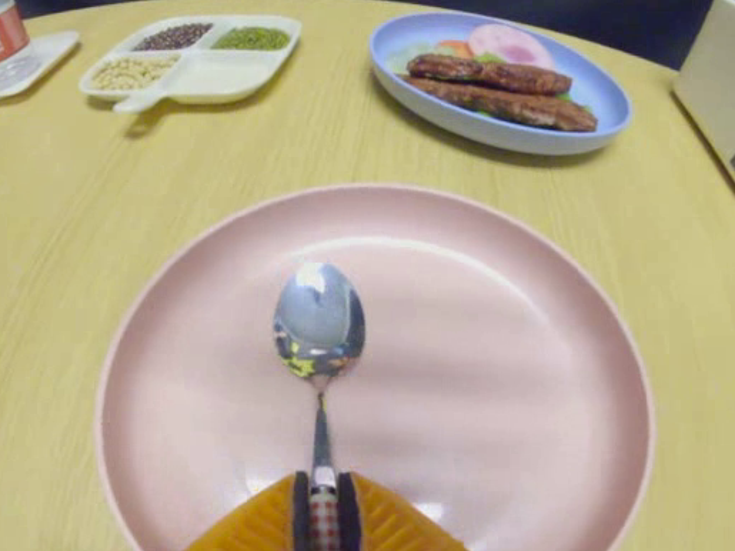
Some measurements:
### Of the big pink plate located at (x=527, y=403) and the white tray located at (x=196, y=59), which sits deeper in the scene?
Farther: the white tray

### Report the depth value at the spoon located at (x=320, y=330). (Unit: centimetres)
Depth: 16.0 centimeters.

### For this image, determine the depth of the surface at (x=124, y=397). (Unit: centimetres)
Close to 13.5 centimeters.

